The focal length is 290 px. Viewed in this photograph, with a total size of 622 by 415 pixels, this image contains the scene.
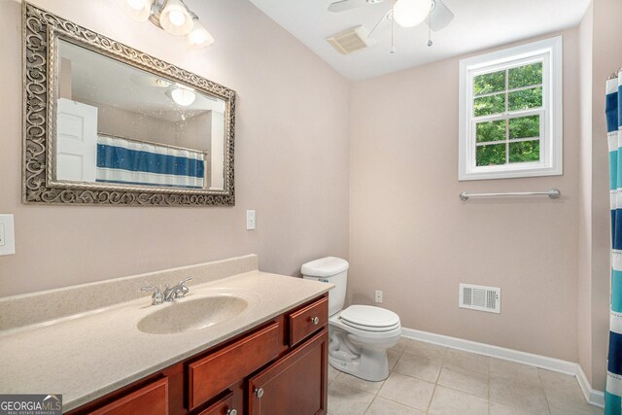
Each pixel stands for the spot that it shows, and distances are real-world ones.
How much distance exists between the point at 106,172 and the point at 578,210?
9.49 feet

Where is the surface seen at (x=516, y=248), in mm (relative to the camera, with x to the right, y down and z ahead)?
(1621, 322, 2295)

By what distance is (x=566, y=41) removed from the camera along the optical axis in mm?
2127

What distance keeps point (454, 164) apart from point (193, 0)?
7.27ft

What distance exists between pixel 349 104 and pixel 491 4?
1416 mm

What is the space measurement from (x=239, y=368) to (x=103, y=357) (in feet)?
1.37

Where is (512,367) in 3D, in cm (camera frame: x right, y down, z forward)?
(153, 122, 221)

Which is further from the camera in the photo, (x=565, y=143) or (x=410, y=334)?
(x=410, y=334)

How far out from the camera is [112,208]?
1207mm

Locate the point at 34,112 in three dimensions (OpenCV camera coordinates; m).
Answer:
(-0.95, -0.33, 1.00)

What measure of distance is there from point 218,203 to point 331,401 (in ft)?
4.69

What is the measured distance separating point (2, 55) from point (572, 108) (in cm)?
312

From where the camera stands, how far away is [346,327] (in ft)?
6.82

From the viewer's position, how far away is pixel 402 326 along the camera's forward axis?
2758 mm

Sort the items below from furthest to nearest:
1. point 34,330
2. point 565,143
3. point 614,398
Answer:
point 565,143 → point 614,398 → point 34,330

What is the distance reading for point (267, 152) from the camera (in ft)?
6.52

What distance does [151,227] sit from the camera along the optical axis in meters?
1.34

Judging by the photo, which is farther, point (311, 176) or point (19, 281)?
point (311, 176)

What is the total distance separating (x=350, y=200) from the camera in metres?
3.04

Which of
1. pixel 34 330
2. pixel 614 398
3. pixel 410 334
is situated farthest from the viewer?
pixel 410 334

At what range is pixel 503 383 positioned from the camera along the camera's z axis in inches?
79.5

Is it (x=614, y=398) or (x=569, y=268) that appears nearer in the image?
(x=614, y=398)

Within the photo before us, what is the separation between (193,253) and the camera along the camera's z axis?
4.97 ft
